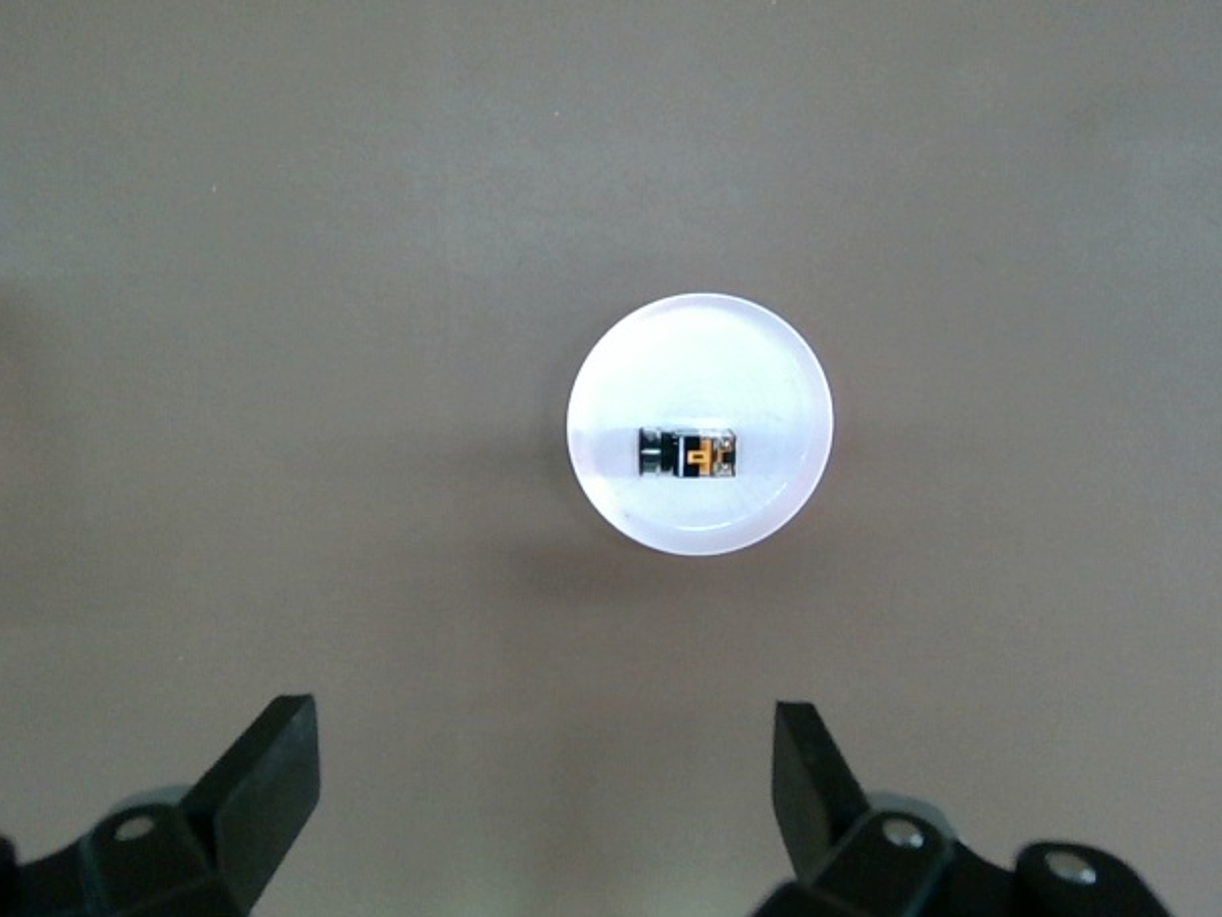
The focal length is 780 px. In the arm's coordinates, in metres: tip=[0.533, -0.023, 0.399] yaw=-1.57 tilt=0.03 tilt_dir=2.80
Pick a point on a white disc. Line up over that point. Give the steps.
White disc: pixel (694, 362)
Going straight down, the gripper lands at: (589, 439)
Offset right in the image ≈ 0.074 m
Offset up in the image ≈ 0.053 m
Image right, in the arm's axes = (cos(yaw), sin(yaw)) = (cos(-1.57), sin(-1.57)) = (0.001, -1.000)
Image up, in the arm's axes = (-sin(yaw), cos(yaw)) = (1.000, 0.001)
Move = offset right × image right + offset up × image up = 0.074 × (0.001, -1.000) + 0.053 × (1.000, 0.001) = (0.053, -0.074) m
Goal = tip + move = (0.533, -0.023) + (0.053, -0.074) = (0.586, -0.097) m
Length of the move = √(0.053² + (-0.074)²) = 0.091 m
Lined up already (within 0.02 m)? 0.091 ≥ 0.02, so no
